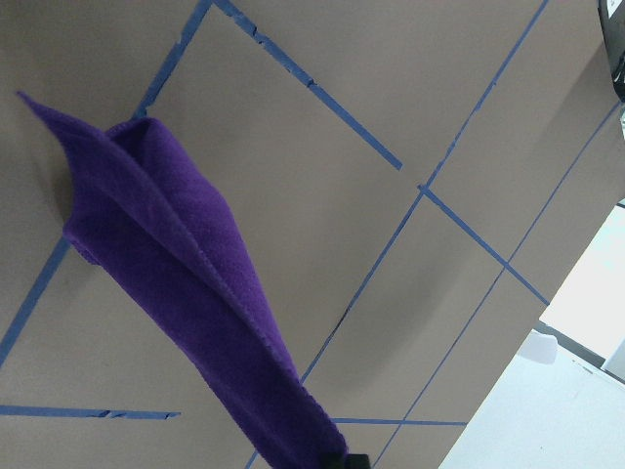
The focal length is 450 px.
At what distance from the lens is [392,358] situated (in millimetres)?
814

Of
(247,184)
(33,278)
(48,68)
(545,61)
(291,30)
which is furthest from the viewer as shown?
(545,61)

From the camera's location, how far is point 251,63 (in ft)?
1.32

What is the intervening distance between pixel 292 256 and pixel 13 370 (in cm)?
29.5

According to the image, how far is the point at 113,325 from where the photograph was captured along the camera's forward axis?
43.4 centimetres

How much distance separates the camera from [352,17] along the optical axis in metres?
0.45

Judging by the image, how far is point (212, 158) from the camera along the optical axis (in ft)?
1.38

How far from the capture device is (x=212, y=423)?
0.59 metres

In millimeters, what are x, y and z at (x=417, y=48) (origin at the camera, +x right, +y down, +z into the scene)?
(119, -216, 519)

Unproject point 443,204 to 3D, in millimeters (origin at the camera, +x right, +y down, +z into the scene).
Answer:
(200, -50, 696)

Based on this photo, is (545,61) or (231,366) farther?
(545,61)

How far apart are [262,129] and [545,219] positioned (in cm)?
76.6

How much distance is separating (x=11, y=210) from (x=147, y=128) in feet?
0.39

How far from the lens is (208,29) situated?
0.37 metres

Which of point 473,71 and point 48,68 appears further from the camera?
point 473,71

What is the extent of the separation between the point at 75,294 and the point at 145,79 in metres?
0.19

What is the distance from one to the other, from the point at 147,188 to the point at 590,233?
1.23 meters

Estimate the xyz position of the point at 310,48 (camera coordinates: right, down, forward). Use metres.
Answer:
(-0.003, -0.180, 0.432)

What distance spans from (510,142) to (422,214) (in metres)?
0.21

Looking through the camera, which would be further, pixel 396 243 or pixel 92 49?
pixel 396 243

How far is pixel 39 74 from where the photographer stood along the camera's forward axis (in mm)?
310

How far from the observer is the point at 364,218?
59.6cm

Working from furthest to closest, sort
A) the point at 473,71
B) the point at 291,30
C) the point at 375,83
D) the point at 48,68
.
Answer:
the point at 473,71, the point at 375,83, the point at 291,30, the point at 48,68
